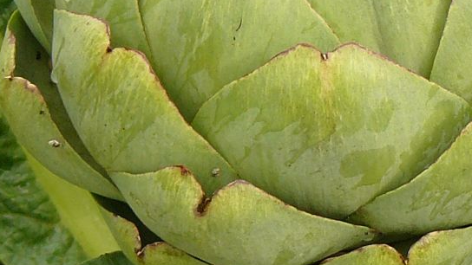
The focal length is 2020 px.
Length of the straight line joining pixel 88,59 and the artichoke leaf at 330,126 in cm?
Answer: Roughly 4.4 cm.
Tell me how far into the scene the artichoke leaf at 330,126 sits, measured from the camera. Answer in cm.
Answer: Roughly 33.9 cm.
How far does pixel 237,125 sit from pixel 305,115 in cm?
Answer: Roughly 1.2 cm.
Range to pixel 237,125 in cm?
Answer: Roughly 34.2 cm.
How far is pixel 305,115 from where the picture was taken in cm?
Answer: Roughly 33.8 cm.
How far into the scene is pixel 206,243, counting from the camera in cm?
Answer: Roughly 34.4 cm.
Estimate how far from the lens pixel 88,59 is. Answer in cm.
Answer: Roughly 34.8 cm.
